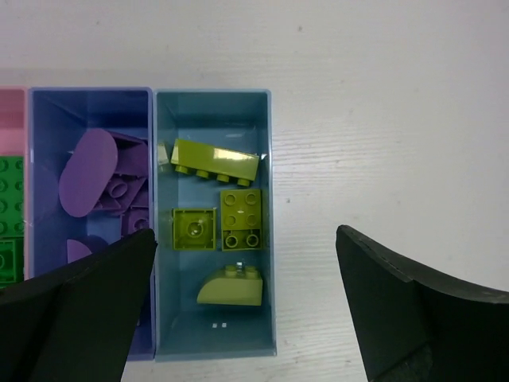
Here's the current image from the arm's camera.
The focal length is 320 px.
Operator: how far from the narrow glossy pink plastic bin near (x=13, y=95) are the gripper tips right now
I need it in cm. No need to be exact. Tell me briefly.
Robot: Around 18 cm to the narrow glossy pink plastic bin near (x=13, y=95).
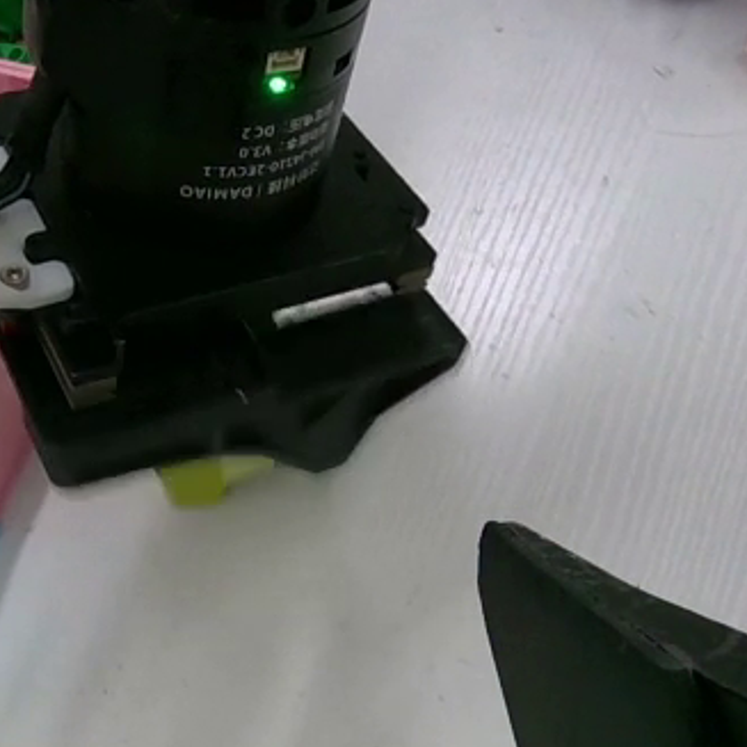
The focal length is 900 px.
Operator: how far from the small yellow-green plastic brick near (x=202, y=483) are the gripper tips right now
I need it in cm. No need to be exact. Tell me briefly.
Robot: Around 16 cm to the small yellow-green plastic brick near (x=202, y=483).
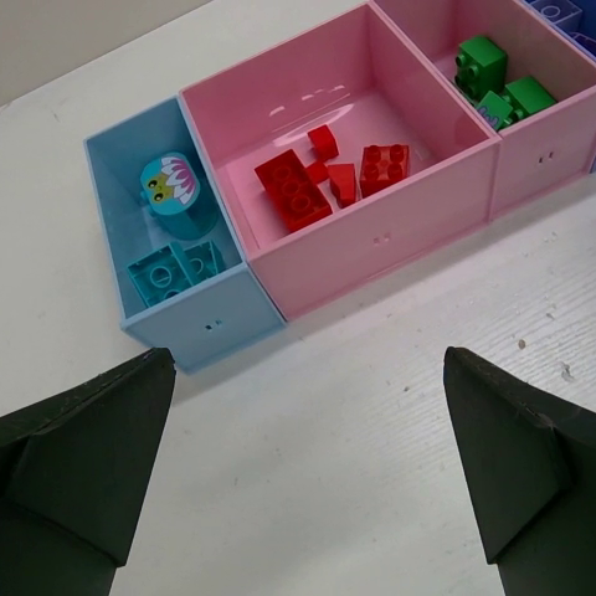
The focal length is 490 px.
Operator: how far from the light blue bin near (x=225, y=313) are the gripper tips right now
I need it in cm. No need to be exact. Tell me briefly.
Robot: Around 14 cm to the light blue bin near (x=225, y=313).
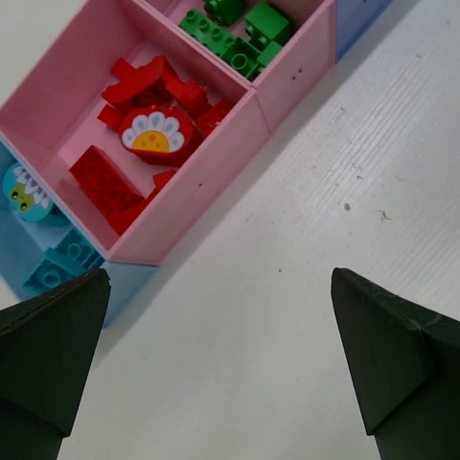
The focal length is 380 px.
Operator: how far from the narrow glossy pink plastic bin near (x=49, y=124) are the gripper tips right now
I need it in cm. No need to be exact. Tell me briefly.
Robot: Around 27 cm to the narrow glossy pink plastic bin near (x=49, y=124).
